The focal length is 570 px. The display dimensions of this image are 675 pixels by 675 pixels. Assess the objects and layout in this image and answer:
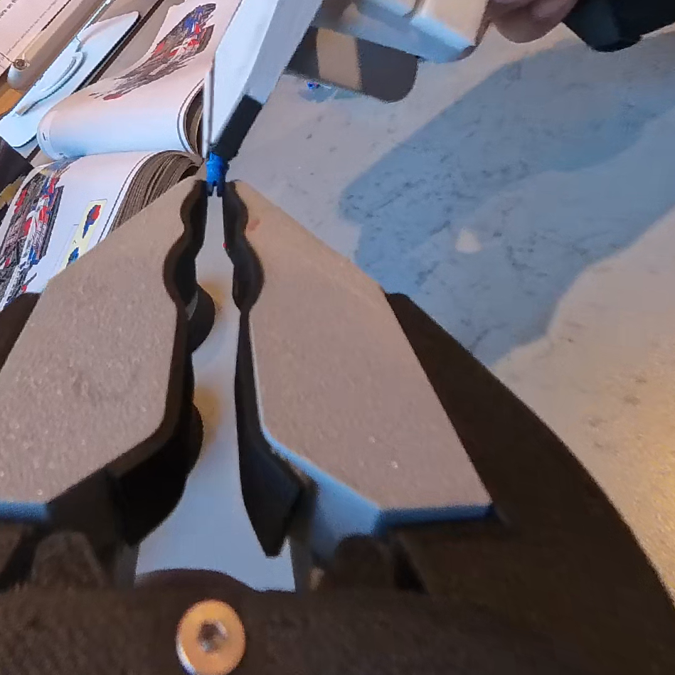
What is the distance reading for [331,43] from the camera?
0.533 ft

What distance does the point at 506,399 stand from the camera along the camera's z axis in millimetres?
86

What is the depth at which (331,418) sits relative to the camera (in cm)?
7.8

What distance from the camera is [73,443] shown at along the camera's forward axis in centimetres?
6.9

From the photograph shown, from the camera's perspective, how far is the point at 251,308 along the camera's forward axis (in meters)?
0.103

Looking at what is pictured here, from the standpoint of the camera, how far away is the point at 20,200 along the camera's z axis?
416mm

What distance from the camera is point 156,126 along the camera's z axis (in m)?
0.351
